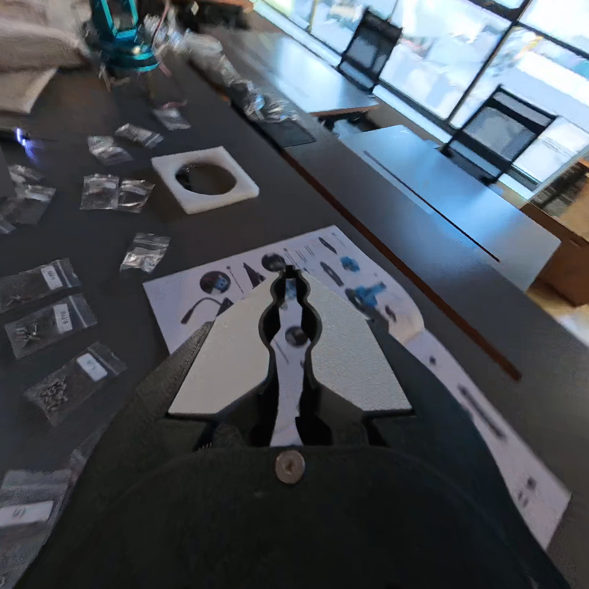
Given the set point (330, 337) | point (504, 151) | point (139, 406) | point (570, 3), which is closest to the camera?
point (139, 406)

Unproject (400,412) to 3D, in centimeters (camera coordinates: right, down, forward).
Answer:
(2.7, 3.1, 6.4)

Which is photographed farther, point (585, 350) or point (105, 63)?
point (105, 63)

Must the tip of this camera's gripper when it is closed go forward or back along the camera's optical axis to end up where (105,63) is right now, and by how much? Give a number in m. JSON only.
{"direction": "forward", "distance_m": 0.254}

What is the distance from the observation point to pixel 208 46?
2.043ft

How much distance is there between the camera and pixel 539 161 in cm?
239.8

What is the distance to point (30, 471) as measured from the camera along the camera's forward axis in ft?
0.587

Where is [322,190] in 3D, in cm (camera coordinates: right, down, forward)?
(5.2, -19.1, 45.4)

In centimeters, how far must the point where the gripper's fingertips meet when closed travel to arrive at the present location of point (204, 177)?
32.3

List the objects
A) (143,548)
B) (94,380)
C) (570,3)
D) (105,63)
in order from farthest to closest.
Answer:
(570,3), (105,63), (94,380), (143,548)

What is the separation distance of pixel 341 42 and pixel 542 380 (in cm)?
456.1

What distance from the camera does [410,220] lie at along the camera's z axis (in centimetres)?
45.8

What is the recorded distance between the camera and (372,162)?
136.8 centimetres

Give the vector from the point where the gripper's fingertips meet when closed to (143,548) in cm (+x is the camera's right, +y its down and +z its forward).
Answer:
(-2.3, 5.5, -11.3)

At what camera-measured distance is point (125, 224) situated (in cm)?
31.1

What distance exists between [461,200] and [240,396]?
1.694 meters

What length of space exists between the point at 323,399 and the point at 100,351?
249 mm

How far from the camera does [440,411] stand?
64 mm

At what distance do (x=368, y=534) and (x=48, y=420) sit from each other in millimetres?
265

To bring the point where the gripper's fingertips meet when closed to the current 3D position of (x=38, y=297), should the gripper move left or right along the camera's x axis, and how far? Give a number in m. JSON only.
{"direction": "left", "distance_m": 0.249}

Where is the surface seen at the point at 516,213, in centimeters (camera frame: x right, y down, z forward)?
(128.9, -47.2, 143.3)

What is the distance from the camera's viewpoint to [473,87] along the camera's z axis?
2.491 metres

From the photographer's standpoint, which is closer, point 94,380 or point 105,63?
point 94,380

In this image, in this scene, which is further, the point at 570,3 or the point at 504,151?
the point at 570,3

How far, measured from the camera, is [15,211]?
11.24 inches

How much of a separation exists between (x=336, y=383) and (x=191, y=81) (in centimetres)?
72.2

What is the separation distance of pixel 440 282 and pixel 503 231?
4.254 ft
